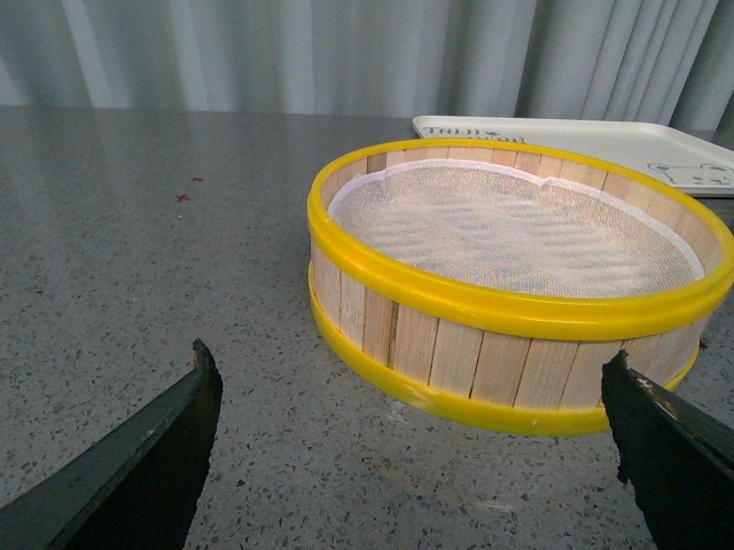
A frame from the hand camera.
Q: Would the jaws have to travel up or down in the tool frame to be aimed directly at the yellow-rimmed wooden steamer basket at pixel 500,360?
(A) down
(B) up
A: (A) down
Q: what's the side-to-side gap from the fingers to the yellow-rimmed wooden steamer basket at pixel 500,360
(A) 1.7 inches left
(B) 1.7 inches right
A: (B) 1.7 inches right
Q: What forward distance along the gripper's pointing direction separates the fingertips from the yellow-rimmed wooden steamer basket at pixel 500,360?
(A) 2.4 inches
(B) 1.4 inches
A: (A) 2.4 inches
